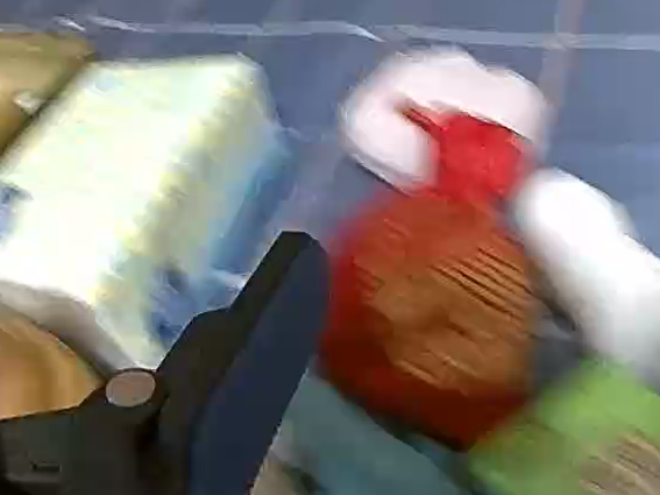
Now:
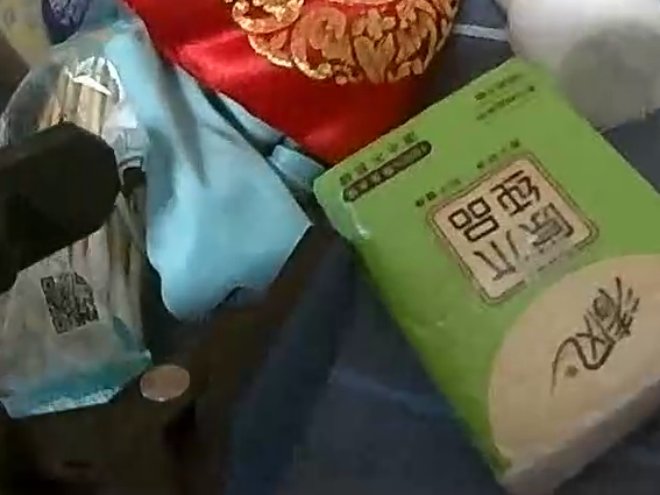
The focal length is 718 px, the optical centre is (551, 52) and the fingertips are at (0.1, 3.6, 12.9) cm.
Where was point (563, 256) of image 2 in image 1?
out of view
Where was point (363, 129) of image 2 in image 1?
[487, 419]
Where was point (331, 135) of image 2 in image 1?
[461, 426]
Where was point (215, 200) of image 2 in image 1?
[382, 485]
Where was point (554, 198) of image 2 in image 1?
[657, 455]
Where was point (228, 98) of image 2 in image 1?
[382, 408]
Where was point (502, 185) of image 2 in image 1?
[617, 451]
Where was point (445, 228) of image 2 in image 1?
[583, 485]
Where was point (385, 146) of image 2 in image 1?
[521, 434]
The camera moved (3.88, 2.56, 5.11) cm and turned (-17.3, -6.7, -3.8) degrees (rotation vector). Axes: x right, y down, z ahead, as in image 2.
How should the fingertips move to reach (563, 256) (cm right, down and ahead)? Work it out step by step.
Match in image 1: out of view, so can't triangulate
Depth by eye ≈ 11.1 cm
Right of the camera = (x - centre x) * depth / focal length = (563 - 551) * 11.1 / 718 = 0.2 cm
Down from the camera = (y - centre y) * depth / focal length = (256 - 52) * 11.1 / 718 = 3.2 cm
From the fingertips = (right, down, depth) - fingertips = (0.2, 3.2, 11.1) - (0.1, 3.6, 12.9) = (0.1, -0.4, -1.8) cm
Is that point where the fingertips would close? yes
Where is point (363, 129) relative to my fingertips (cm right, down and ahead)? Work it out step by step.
Match in image 1: (487, 419)
Lens distortion: noticeable, but triangulation still works here
Corrected for the turn = (487, 419) rotated by (17.3, 6.7, 3.8) degrees = (559, 173)
Disparity in x = 559 - 363 = 196 px
Pixels from centre = 559 - 551 = 8 px
Depth = (focal length * move right - pixels from centre * move ahead) / disparity = (718 * 3.88 - 8 * 5.11) / 196 = (2785.84 - 40.88) / 196 = 2744.96 / 196 = 14.0 cm
Right of the camera ≈ -3.8 cm
Down from the camera ≈ 1.6 cm
From the fingertips = (right, down, depth) - fingertips = (-3.8, 1.6, 14.0) - (0.1, 3.6, 12.9) = (-3.9, -2.0, 1.1) cm
Is that point where the fingertips would close? no
